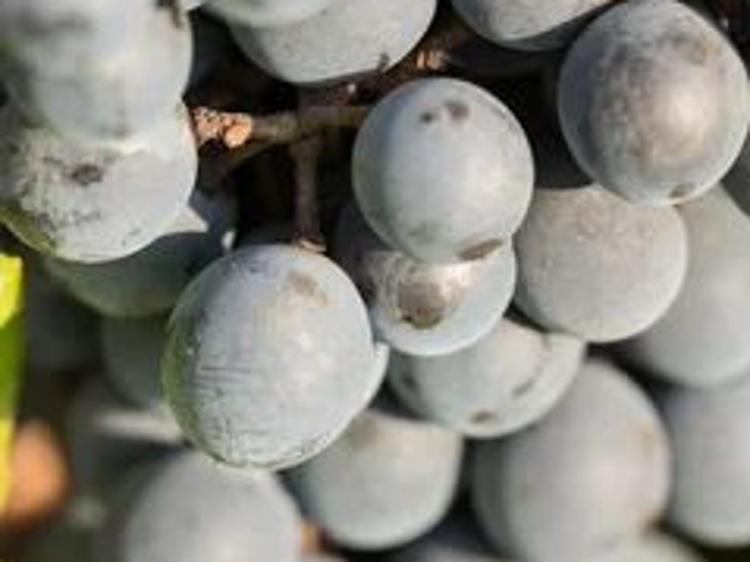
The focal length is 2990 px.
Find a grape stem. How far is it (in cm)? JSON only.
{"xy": [315, 111], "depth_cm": 20.0}
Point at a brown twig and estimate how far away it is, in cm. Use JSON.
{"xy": [309, 193], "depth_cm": 20.2}
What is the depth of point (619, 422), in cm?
23.1
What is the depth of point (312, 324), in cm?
19.4
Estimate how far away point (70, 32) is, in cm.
17.0
